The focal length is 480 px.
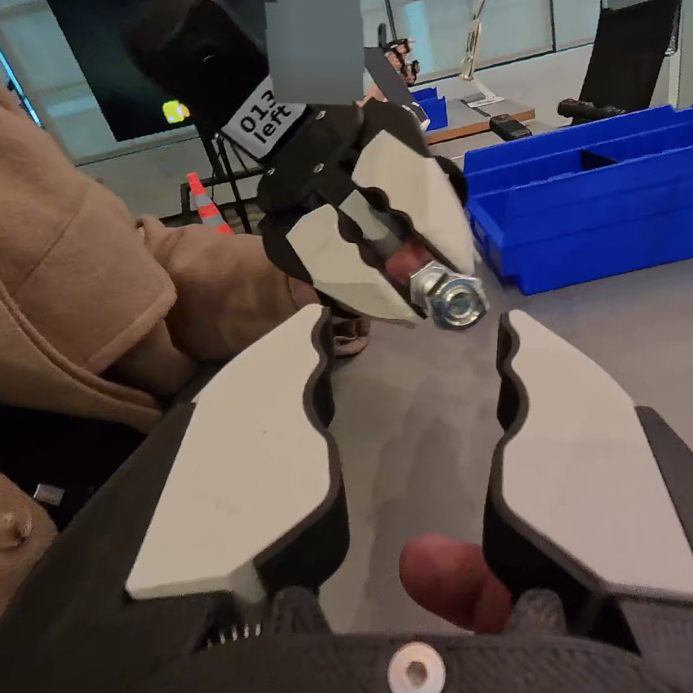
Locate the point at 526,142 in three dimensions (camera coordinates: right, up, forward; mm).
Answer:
(214, 241, 529)

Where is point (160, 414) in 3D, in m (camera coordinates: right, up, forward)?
(-0.141, -0.052, 0.406)

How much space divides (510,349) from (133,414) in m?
0.319

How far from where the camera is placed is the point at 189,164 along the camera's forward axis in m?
4.792

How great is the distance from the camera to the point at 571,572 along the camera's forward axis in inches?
2.40

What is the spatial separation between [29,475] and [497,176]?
0.513m

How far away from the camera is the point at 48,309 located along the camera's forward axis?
0.305 metres

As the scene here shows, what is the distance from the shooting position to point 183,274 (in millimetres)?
402

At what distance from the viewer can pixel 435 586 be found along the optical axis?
0.128m

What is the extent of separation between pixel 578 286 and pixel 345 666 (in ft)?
1.381

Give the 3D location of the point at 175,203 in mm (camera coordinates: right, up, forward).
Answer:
(-1630, 1441, 5045)

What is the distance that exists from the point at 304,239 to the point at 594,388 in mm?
159

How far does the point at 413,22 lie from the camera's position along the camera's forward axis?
447.0cm

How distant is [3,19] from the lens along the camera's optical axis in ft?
15.288

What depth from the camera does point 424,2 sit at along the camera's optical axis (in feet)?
14.377

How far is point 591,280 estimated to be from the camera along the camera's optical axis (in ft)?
1.335
